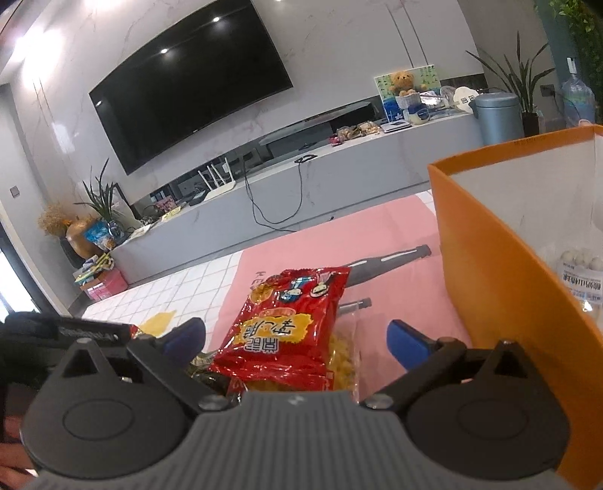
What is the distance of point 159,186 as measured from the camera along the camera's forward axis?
172.9cm

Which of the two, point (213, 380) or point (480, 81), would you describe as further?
point (480, 81)

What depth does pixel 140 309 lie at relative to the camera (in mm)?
448

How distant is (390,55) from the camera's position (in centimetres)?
121.2

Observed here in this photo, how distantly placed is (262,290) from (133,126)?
1725 millimetres

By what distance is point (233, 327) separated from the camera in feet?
0.72

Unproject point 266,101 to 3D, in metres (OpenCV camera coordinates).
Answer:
(-0.175, -0.857, 1.411)

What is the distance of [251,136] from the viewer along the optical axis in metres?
1.53

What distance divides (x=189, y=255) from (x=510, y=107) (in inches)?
76.56

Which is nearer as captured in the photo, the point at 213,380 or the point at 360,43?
the point at 213,380

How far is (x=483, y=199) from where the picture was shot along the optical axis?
0.18 metres

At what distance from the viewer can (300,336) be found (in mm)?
182

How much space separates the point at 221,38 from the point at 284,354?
1.59 metres

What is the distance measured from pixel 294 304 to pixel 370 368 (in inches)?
3.04

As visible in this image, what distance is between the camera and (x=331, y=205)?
1.44 m

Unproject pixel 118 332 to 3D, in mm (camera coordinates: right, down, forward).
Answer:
(-108, 47, 141)

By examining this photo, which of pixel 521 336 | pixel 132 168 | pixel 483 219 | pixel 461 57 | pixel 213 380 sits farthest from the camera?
pixel 132 168

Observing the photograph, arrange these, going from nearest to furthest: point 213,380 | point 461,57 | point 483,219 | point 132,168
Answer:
point 483,219 → point 213,380 → point 461,57 → point 132,168

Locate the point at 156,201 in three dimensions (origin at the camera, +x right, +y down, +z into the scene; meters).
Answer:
(-1.005, -0.376, 1.805)

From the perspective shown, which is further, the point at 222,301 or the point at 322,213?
the point at 322,213

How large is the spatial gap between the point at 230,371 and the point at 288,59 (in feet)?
5.17

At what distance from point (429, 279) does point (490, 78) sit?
1.79 m

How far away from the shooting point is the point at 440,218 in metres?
0.19
